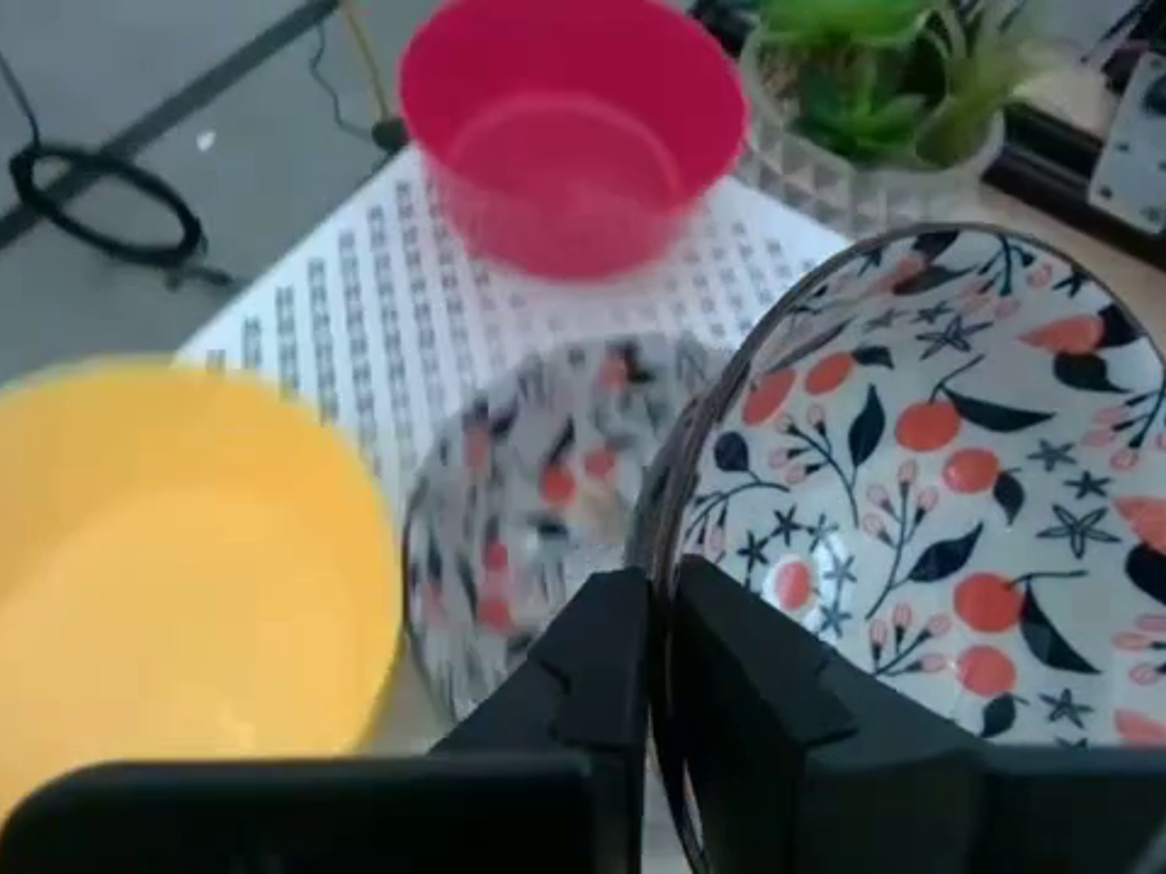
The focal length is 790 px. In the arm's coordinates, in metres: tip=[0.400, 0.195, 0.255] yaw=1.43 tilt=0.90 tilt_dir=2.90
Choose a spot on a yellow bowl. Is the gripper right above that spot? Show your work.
Yellow bowl: at (93, 586)
Spot straight below the gripper: (644, 582)
Gap right in the image ≈ -0.114 m
Gap up in the image ≈ 0.027 m
Image right, in the arm's axes = (cos(yaw), sin(yaw)) = (cos(1.43), sin(1.43)) = (0.140, 0.990)
Image up, in the arm's axes = (-sin(yaw), cos(yaw)) = (-0.990, 0.140)
Move = gap right × image right + gap up × image up = -0.114 × (0.140, 0.990) + 0.027 × (-0.990, 0.140) = (-0.043, -0.109) m
Target = tip + move = (0.400, 0.195) + (-0.043, -0.109) = (0.357, 0.086) m
Distance to move = √((-0.043)² + (-0.109)²) = 0.117 m
Lined up (within 0.02 m)? 0.117 ≥ 0.02, so no
